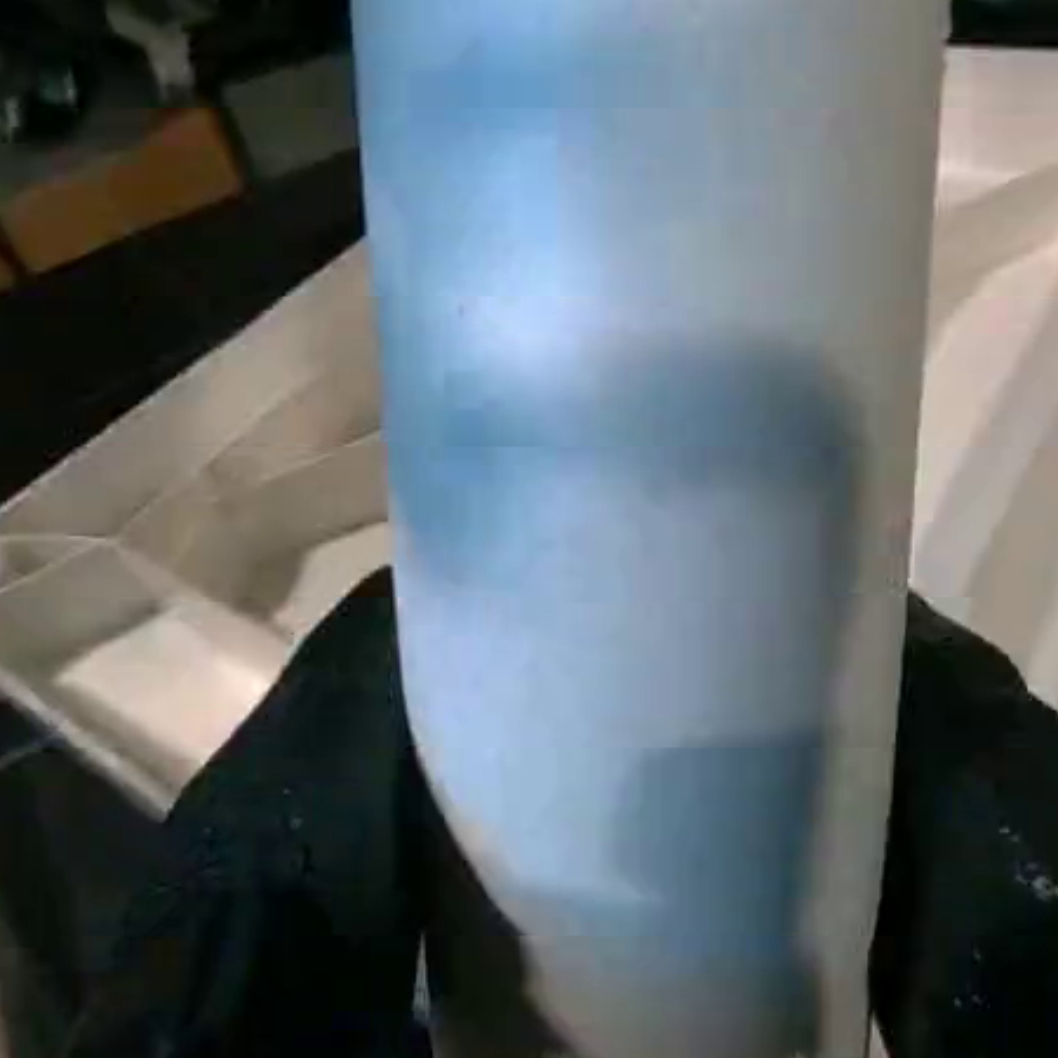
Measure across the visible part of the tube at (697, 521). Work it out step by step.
Real span ~ 3.9 cm
Opposite edges: (396, 521), (908, 521)
Apparent span = 908 - 396 = 512 px
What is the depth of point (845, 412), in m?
0.062
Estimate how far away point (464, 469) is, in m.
0.065
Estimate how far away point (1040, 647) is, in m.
0.237
